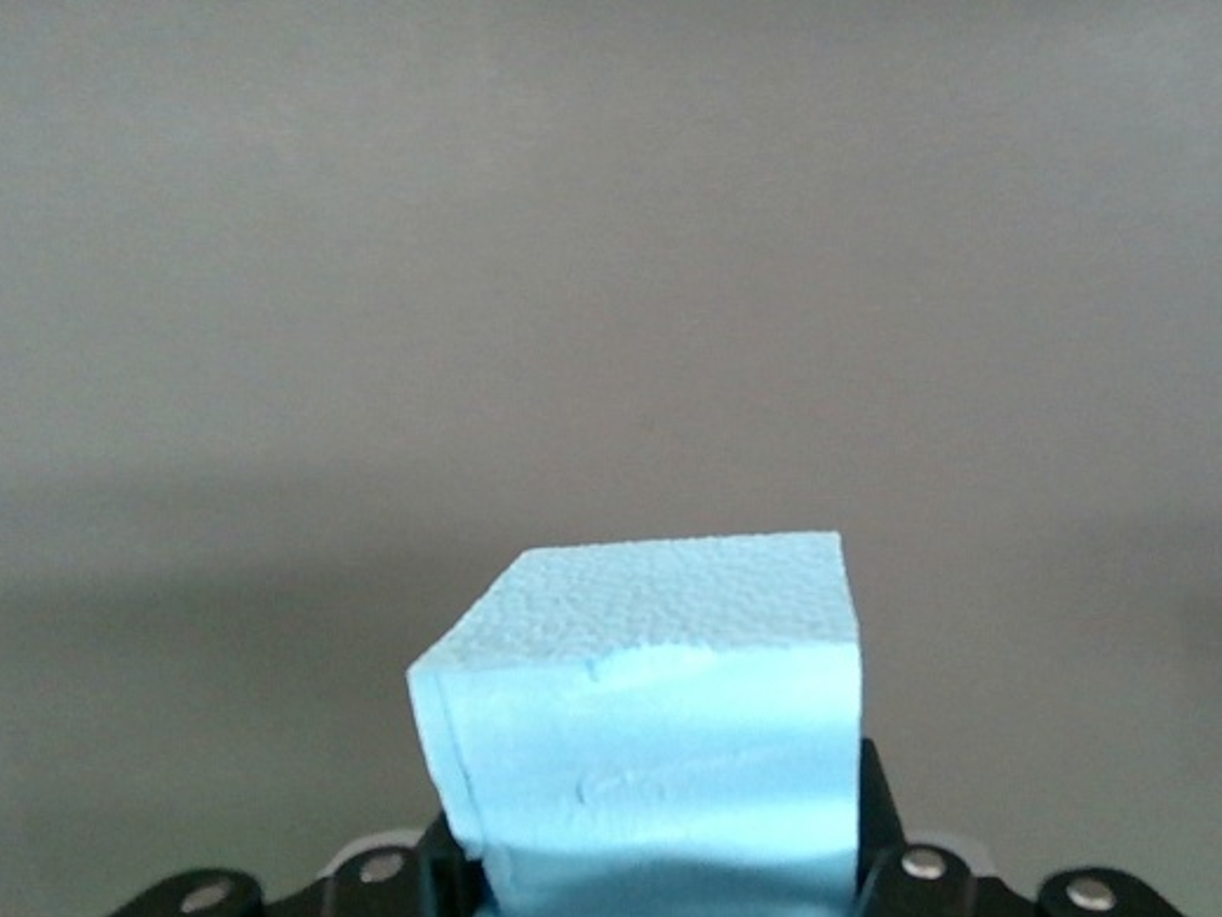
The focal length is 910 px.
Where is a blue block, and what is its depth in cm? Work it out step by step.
Pixel: (640, 708)
Edges: (445, 805), (856, 779)
Apparent span = sqrt((856 - 445)^2 + (805 - 779)^2) = 412 px
True span: about 5.3 cm
Depth = focal length * true span / apparent span = 910 * 5.3 / 412 = 11.7 cm
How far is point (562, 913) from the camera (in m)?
0.118
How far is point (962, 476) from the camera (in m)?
0.537
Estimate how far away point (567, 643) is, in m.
0.117
